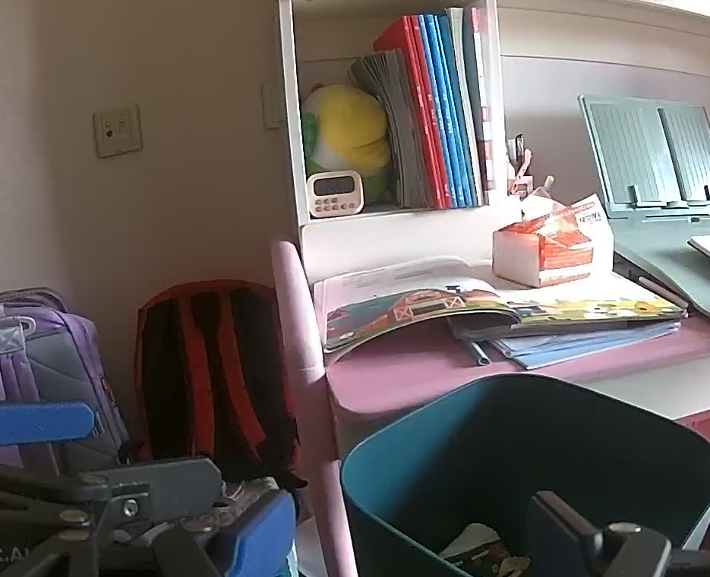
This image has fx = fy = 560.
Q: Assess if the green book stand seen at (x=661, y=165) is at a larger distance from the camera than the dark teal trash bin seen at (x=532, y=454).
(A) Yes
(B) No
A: A
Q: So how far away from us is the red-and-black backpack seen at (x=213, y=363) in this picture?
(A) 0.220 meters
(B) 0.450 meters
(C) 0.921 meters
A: C
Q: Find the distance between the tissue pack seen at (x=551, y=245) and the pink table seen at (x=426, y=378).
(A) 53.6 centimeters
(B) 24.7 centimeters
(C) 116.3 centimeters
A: B
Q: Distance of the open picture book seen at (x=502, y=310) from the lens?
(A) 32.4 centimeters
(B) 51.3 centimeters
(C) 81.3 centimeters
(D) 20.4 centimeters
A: B
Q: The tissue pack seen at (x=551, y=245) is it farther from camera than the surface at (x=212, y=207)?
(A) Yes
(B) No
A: B
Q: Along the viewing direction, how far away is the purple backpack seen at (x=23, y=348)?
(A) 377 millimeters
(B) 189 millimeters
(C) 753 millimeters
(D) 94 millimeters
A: C
